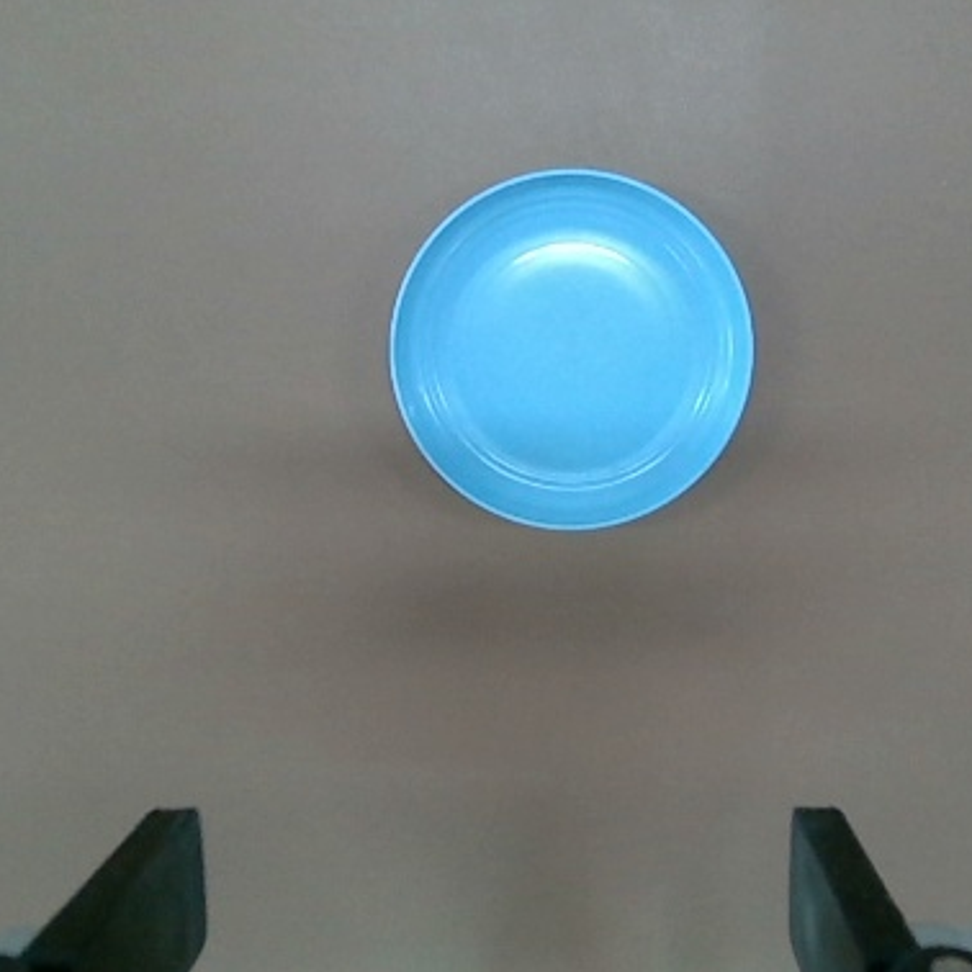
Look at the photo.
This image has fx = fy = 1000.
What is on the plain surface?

A round blue dish is on the surface.

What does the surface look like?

Plain, smooth and greyish-brown

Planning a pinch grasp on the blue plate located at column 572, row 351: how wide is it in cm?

Approximately 19.9 cm.

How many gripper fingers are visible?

Two gripper fingers are visible.

